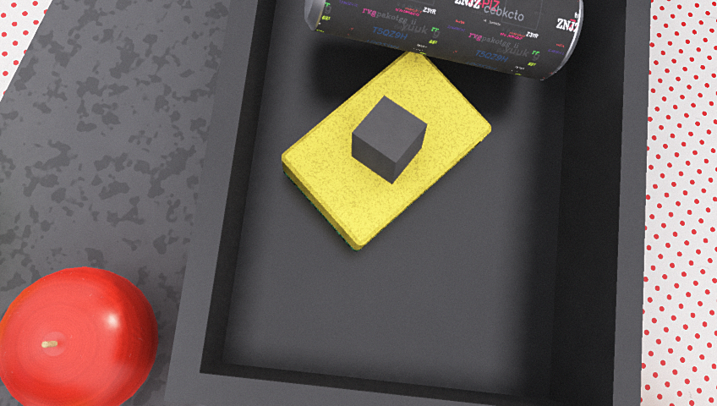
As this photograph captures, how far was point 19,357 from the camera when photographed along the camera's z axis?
0.27m

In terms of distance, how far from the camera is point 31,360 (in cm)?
26.8

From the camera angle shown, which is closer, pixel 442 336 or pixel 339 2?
pixel 339 2

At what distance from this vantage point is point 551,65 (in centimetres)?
32.5

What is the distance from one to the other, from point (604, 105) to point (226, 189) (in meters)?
0.19

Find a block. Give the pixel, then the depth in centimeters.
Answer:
(388,139), 29.9 centimeters

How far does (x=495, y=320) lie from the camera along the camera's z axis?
348mm

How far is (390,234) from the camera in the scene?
0.35 metres

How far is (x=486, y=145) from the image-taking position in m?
0.37

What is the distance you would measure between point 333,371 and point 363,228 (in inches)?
3.12

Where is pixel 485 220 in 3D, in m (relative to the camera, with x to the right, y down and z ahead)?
(0.071, 0.010, 0.358)

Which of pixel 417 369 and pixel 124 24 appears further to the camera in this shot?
pixel 124 24

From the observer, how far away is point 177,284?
0.34m

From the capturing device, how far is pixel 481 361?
1.126 ft

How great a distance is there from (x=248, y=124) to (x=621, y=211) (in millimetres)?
182

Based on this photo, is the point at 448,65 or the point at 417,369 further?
the point at 448,65

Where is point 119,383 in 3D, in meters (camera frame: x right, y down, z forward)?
(-0.106, 0.080, 0.282)

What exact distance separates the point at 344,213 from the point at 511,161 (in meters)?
0.11
